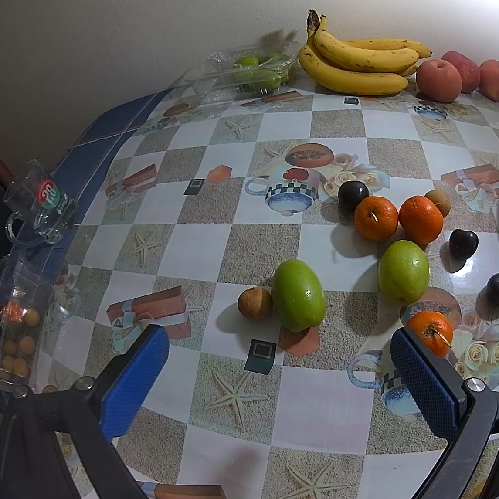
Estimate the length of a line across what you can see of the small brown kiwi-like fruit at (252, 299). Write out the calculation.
Physical size ≈ 2.3 cm
Endpoints: (247, 289), (262, 317)
Apparent size = sqrt((262 - 247)^2 + (317 - 289)^2) = 32 px
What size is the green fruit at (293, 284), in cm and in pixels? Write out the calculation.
Physical size ≈ 4.9 cm
Endpoints: (285, 261), (308, 326)
Apparent size = sqrt((308 - 285)^2 + (326 - 261)^2) = 69 px
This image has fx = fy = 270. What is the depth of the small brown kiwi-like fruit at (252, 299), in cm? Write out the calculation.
Distance from the camera = focal length * physical size / apparent size = 270 * 2.3 / 32 = 19.4 cm
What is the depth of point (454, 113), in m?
0.29
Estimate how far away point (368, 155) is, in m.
0.27
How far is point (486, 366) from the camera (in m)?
0.14
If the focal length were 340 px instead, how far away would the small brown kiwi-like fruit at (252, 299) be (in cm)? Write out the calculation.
Distance from the camera = focal length * physical size / apparent size = 340 * 2.3 / 32 = 24.4 cm
